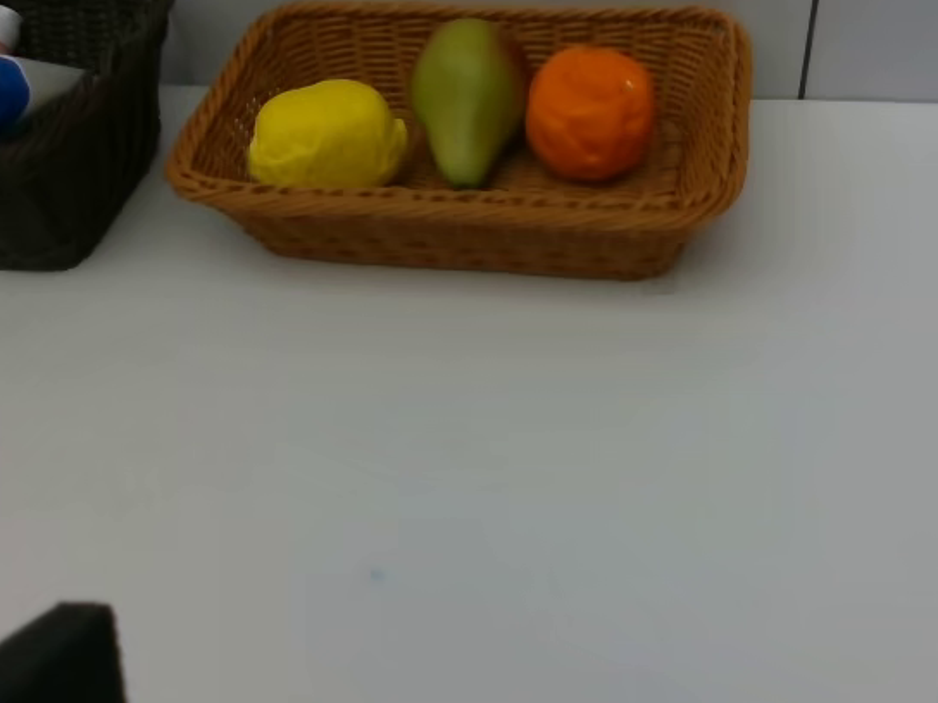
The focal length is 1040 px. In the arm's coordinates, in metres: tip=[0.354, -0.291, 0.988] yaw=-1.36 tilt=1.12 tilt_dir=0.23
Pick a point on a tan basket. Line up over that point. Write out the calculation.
Tan basket: at (475, 226)
Going straight down, the gripper lands: below the picture
Error right in the picture ≈ -0.030 m
Error up in the picture ≈ 0.357 m
Picture right, in the arm's axes = (cos(yaw), sin(yaw)) = (cos(-1.36), sin(-1.36)) = (0.209, -0.978)
Picture up, in the arm's axes = (-sin(yaw), cos(yaw)) = (0.978, 0.209)
Move = error right × picture right + error up × picture up = -0.030 × (0.209, -0.978) + 0.357 × (0.978, 0.209) = (0.343, 0.104) m
New position = tip + move = (0.354, -0.291) + (0.343, 0.104) = (0.697, -0.187) m
Length of the move = √(0.343² + 0.104²) = 0.358 m
Already lined up (within 0.02 m)? 0.358 ≥ 0.02, so no
